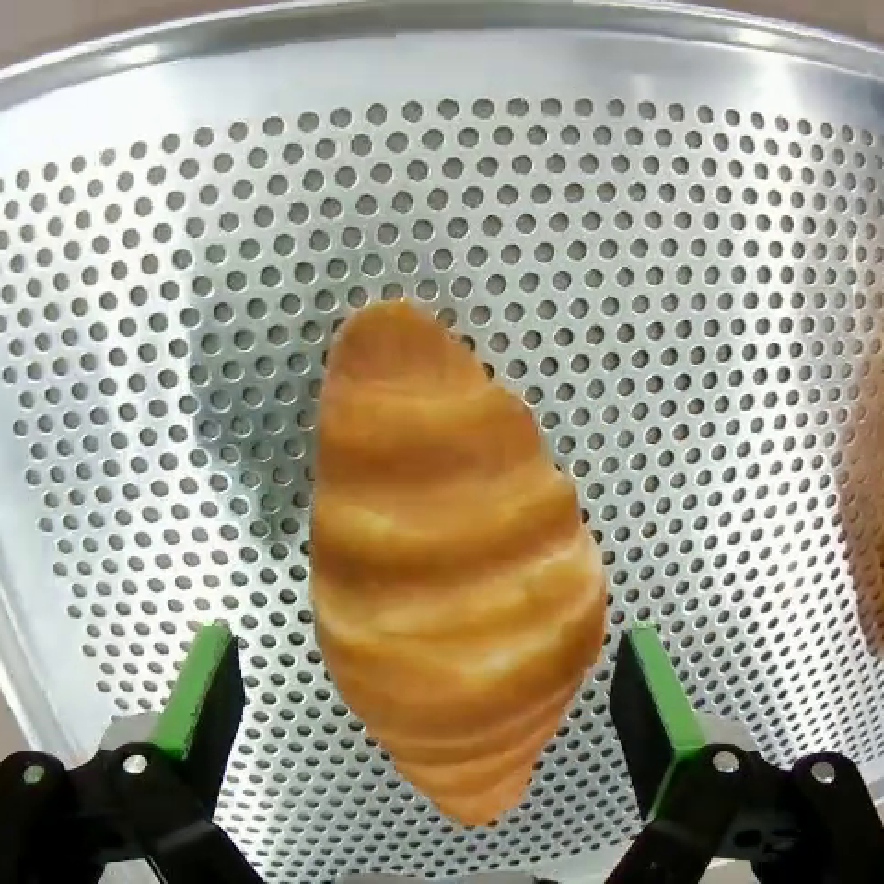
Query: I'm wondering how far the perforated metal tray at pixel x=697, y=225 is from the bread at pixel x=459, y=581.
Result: 10.5 centimetres
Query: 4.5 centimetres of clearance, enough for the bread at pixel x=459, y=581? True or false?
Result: False
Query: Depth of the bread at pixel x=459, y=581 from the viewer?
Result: 12.9 centimetres
